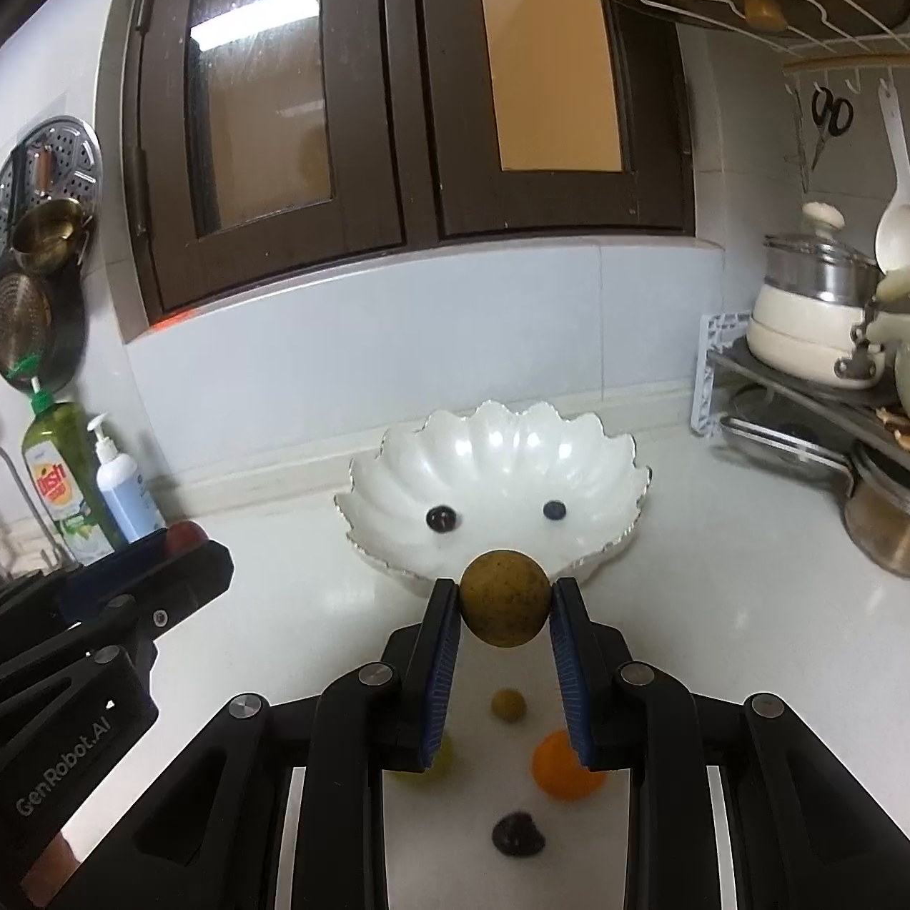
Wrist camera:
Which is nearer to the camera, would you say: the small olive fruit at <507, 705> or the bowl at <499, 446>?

The small olive fruit

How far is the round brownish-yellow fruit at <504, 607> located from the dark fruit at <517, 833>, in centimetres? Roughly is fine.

17 cm

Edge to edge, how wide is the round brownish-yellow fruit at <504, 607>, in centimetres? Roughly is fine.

3 cm

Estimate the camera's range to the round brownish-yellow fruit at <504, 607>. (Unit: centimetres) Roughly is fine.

11 cm

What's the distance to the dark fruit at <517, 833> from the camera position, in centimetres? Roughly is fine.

18 cm

